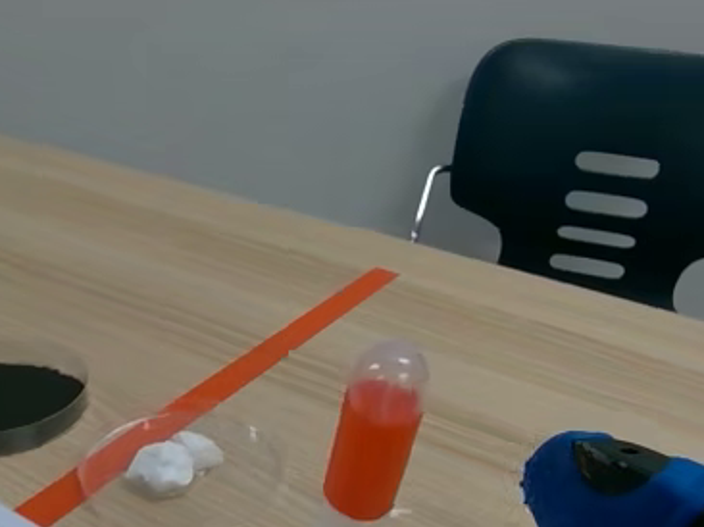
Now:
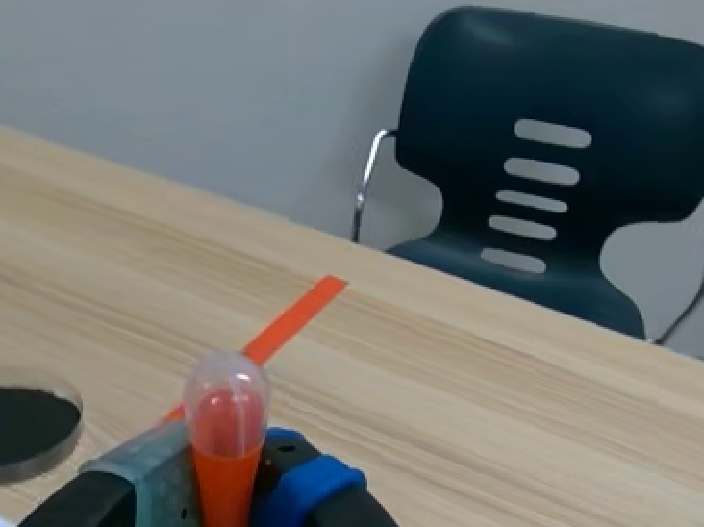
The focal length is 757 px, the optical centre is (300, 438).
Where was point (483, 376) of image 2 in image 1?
[556, 363]
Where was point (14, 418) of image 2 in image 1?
[11, 392]
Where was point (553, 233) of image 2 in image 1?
[620, 271]
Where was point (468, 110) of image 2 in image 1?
[527, 142]
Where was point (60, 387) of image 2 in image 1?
[67, 365]
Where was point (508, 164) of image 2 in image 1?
[570, 198]
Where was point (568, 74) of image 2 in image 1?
[632, 100]
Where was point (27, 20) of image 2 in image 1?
[84, 71]
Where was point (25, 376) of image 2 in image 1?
[32, 353]
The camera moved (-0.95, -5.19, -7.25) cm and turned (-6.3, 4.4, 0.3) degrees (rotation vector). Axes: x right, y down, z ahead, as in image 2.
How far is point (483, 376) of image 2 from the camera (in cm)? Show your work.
In image 1: (556, 363)
Lens distortion: small
Corrected for the turn = (556, 363) rotated by (6.3, -4.4, -0.3) degrees = (496, 279)
Disparity in y = 279 − 376 = -97 px
Pixels from centre = 279 − 438 = -159 px
Depth = (focal length × move down − pixels from centre × move ahead) ÷ disparity = (757 × (-5.19) − (-159) × (-7.25)) ÷ (-97) = (-3928.83 − 1152.75) ÷ (-97) = -5081.58 ÷ (-97) = 52.4 cm
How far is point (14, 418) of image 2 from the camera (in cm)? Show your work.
In image 1: (11, 392)
Lens distortion: small
Corrected for the turn = (11, 392) rotated by (6.3, -4.4, -0.3) degrees = (-63, 306)
Disparity in y = 306 − 418 = -112 px
Pixels from centre = 306 − 438 = -132 px
Depth = (focal length × move down − pixels from centre × move ahead) ÷ disparity = (757 × (-5.19) − (-132) × (-7.25)) ÷ (-112) = (-3928.83 − 957) ÷ (-112) = -4885.83 ÷ (-112) = 43.6 cm
